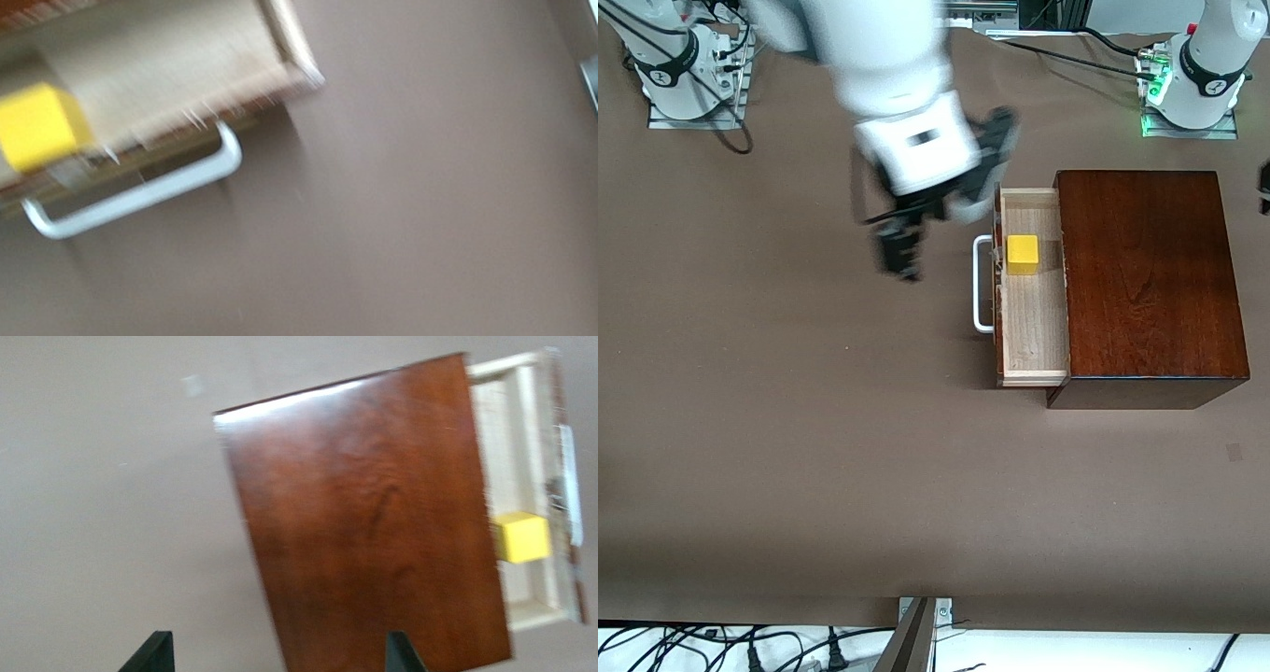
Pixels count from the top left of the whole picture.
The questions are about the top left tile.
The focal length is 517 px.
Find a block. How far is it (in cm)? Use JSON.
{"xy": [35, 126], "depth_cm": 37.8}
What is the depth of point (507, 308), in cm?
60.2
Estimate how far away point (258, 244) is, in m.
0.567
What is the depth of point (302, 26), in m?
0.576
